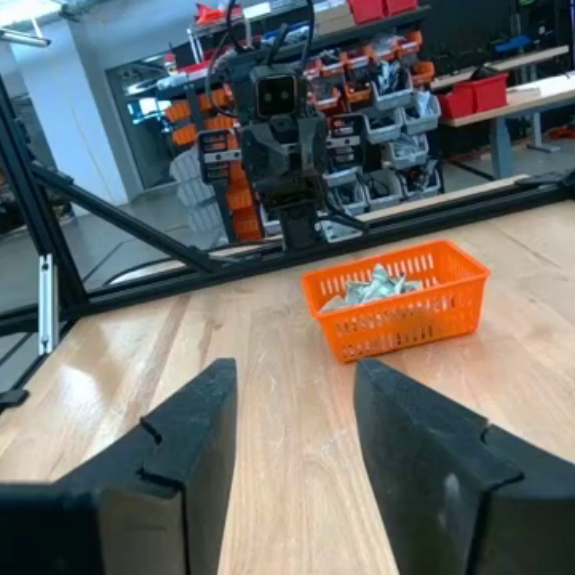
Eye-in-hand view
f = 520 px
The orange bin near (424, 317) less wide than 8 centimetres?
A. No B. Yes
A
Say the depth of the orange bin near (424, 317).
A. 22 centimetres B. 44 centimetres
B
